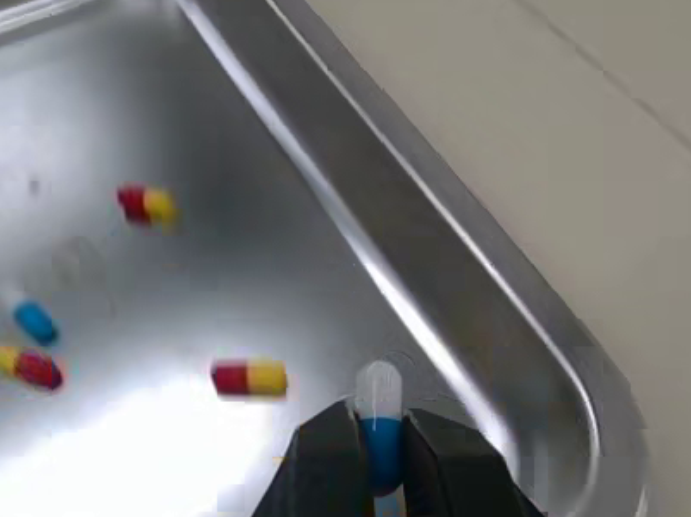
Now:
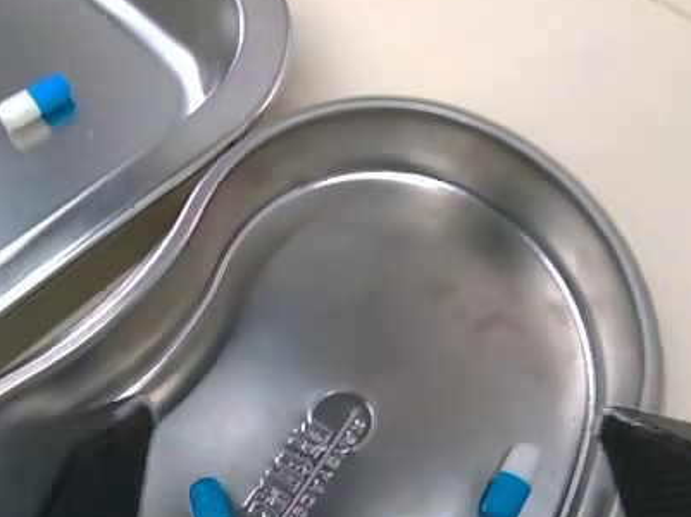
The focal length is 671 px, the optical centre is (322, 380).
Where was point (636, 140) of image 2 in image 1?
out of view
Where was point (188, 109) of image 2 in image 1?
hidden
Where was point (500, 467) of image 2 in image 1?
out of view
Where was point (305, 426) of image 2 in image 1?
out of view
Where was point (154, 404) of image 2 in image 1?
out of view
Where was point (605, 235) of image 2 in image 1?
out of view
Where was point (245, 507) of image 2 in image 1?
out of view
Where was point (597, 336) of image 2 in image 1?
out of view
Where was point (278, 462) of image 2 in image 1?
out of view
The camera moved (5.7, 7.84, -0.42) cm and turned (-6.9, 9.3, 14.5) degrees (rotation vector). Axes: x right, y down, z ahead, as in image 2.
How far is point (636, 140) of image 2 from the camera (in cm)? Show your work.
Same point in image 1: out of view, so can't triangulate
Estimated depth: about 18.2 cm
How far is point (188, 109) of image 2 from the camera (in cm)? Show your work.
Same point in image 1: hidden, so can't triangulate
Estimated depth: about 18.8 cm
